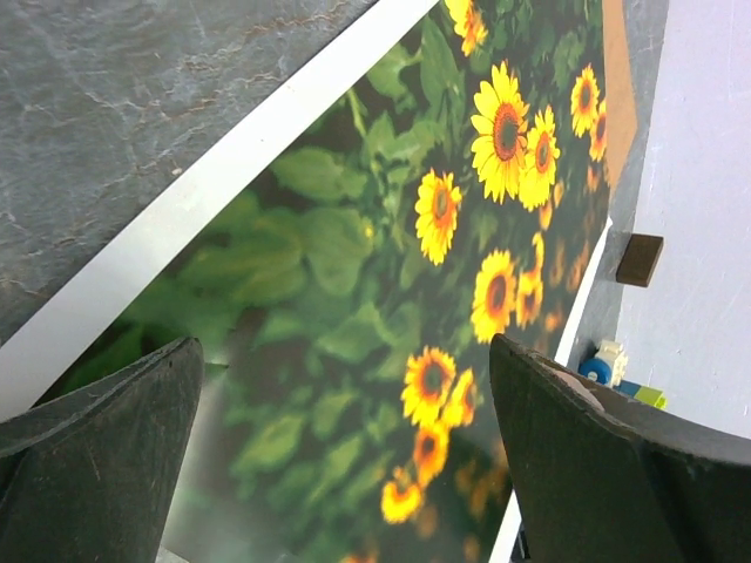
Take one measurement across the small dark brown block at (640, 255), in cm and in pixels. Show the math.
True size ≈ 5.8 cm
Edges: (630, 284), (648, 234)
Size in pixels = sqrt((648 - 630)^2 + (284 - 234)^2) = 53 px
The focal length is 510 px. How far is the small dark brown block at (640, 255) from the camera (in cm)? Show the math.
Distance from the camera = focal length * true size / size in pixels = 510 * 5.8 / 53 = 55.8 cm
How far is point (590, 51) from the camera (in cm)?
34.2
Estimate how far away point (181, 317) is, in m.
0.145
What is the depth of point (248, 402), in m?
0.171
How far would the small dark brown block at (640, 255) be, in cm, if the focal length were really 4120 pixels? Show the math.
Distance from the camera = focal length * true size / size in pixels = 4120 * 5.8 / 53 = 450.9 cm
